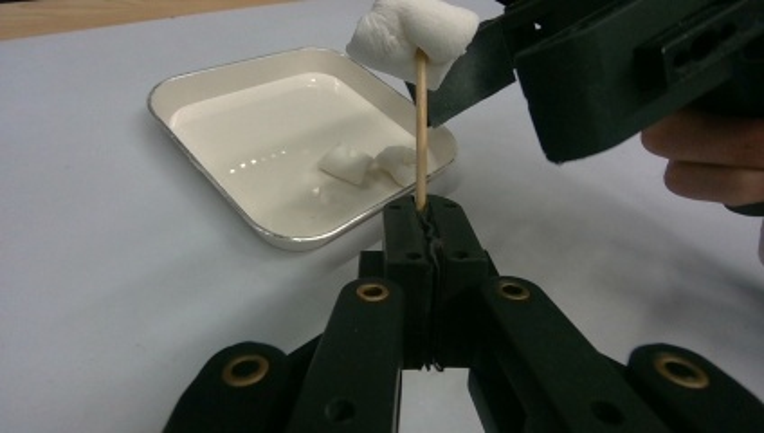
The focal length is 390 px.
Let's figure out how wide the marshmallow at (346,163) is.
Approx. 25 mm

